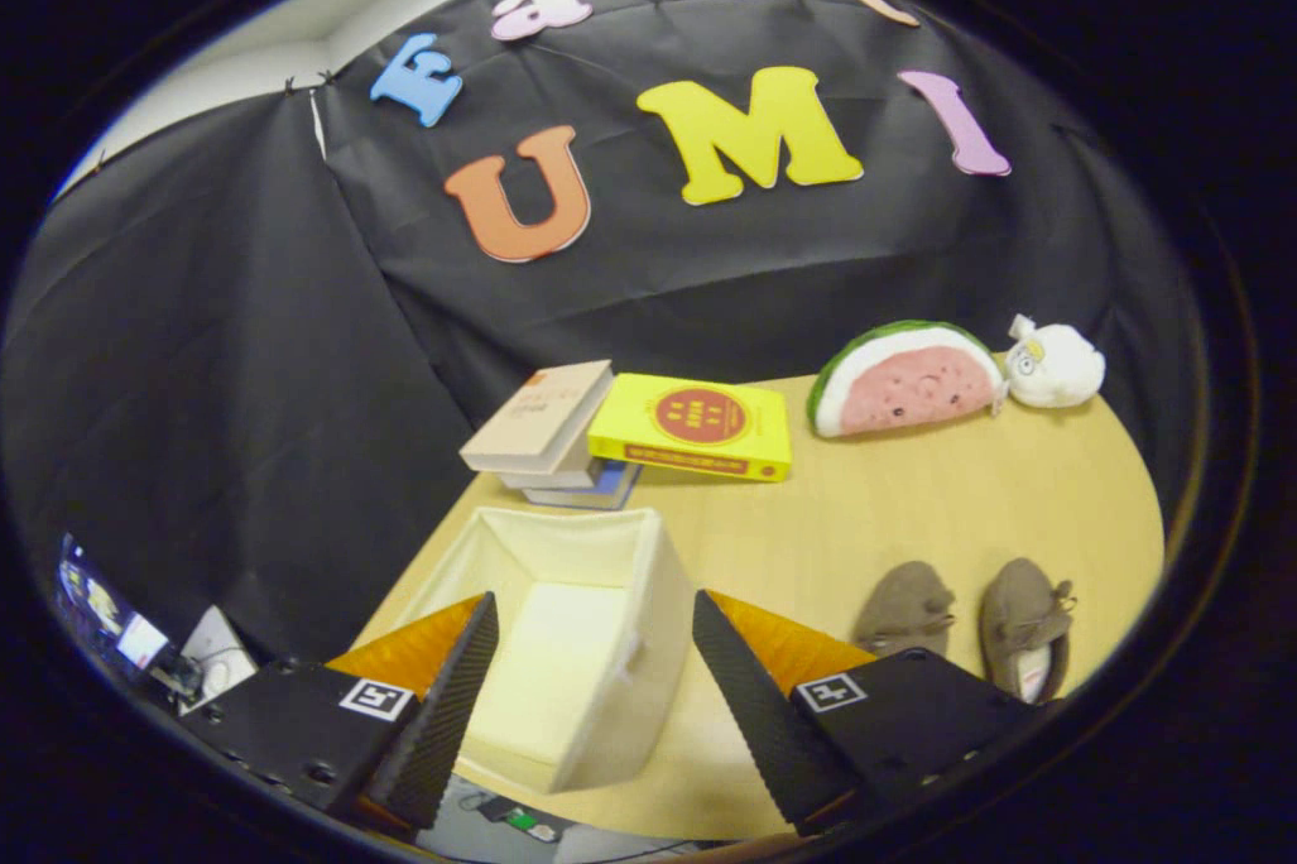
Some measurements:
Prompt: From the image, estimate how long the yellow book really is. I need it in inches. Number only.
Response: 10.1

